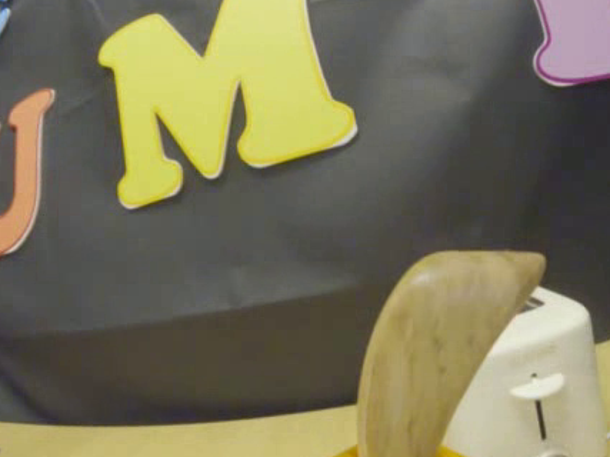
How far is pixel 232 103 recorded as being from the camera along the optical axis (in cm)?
57.4

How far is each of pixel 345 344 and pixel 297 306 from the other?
7.8cm

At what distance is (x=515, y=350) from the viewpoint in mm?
268

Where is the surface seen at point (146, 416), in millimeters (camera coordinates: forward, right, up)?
(652, -261, -319)

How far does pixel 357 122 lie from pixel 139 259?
35.6 centimetres

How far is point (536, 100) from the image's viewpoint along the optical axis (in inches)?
17.86

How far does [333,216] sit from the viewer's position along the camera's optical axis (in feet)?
1.759

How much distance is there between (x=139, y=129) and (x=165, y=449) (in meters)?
0.489

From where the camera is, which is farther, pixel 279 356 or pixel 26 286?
pixel 26 286

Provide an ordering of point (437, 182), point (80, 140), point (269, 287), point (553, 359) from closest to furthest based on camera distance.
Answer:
point (553, 359) < point (437, 182) < point (269, 287) < point (80, 140)

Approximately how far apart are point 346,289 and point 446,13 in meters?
0.385

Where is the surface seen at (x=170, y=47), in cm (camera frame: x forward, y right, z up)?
(60.9, -20.0, 29.2)

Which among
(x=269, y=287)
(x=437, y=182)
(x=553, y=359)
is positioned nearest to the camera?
(x=553, y=359)

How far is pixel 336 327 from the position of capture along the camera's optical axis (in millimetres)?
552

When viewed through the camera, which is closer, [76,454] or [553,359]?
[553,359]

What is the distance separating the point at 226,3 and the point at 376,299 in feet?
1.607

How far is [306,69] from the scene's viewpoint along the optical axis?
0.539 m

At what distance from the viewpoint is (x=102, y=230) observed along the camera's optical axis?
64.9 cm

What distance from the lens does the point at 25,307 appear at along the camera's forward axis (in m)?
0.714

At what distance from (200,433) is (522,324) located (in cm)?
47.6

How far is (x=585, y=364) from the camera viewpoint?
0.264 meters

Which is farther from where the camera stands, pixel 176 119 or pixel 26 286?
pixel 26 286

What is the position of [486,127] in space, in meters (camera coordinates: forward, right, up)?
(0.473, 0.192, 0.128)
